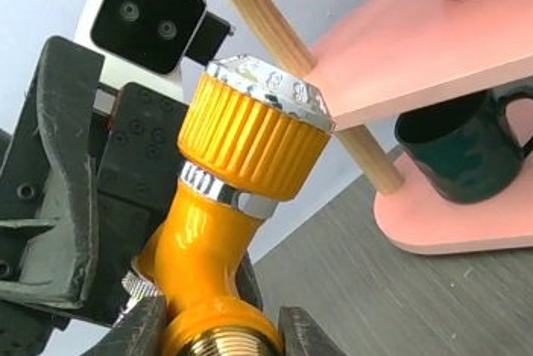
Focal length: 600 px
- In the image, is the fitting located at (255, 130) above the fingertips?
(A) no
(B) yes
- (B) yes
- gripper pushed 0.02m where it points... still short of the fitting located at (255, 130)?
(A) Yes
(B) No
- (A) Yes
